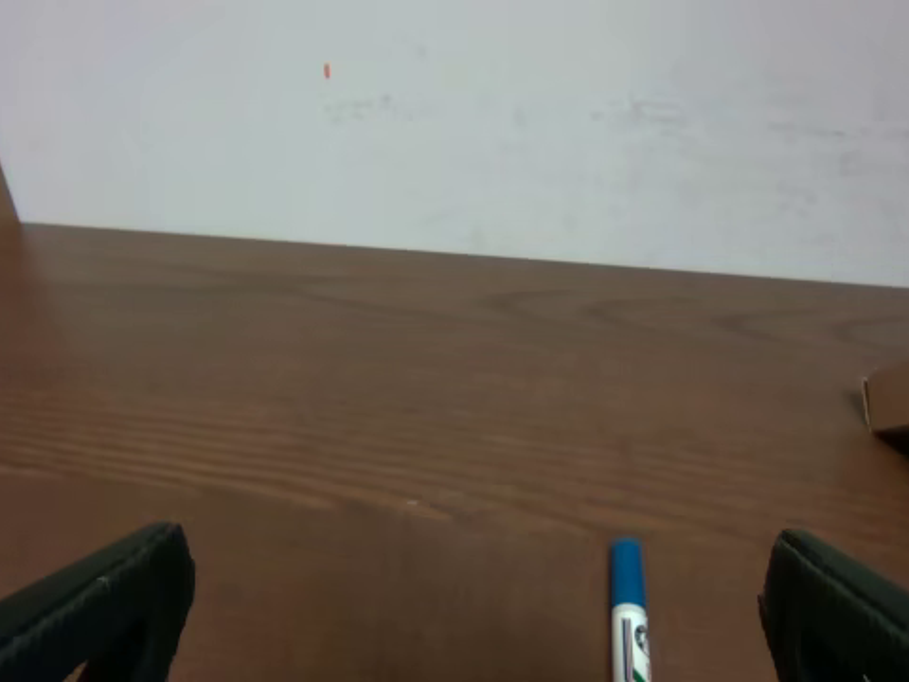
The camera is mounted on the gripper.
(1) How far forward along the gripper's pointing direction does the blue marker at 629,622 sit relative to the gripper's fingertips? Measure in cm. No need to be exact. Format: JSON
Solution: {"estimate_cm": 11}
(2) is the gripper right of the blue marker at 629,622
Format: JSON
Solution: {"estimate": false}
